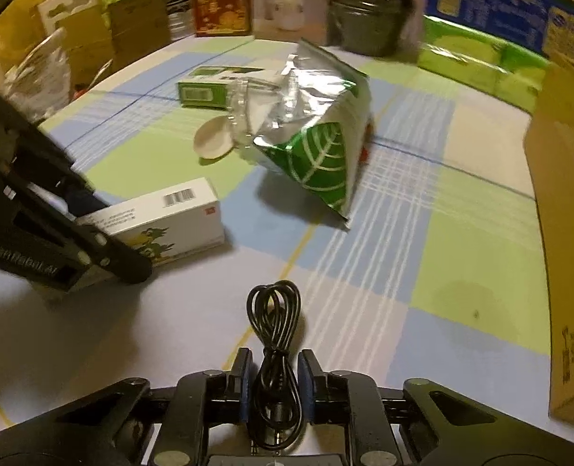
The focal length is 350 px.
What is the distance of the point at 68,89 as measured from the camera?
95.3cm

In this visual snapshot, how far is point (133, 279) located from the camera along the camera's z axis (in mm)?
190

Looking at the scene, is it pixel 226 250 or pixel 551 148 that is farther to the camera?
pixel 551 148

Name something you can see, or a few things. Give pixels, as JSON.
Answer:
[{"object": "coiled black cable", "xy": [274, 315]}]

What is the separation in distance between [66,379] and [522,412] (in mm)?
243

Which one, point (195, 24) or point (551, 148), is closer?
point (551, 148)

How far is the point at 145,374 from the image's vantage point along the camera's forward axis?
0.15 metres

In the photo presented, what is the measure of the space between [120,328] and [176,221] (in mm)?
67

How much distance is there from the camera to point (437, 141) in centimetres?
32.7

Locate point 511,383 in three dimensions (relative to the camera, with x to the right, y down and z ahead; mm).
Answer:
(123, 76, 150)

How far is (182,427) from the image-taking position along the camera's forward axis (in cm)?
6.3

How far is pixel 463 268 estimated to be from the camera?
0.21 metres

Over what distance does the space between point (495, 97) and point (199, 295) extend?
1.664 feet

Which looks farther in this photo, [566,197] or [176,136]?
[176,136]

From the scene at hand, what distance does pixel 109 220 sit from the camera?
182mm

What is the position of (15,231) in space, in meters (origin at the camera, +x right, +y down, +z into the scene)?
(-0.093, -0.004, 0.096)

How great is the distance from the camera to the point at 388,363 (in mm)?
162

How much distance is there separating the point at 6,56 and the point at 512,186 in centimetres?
171.7
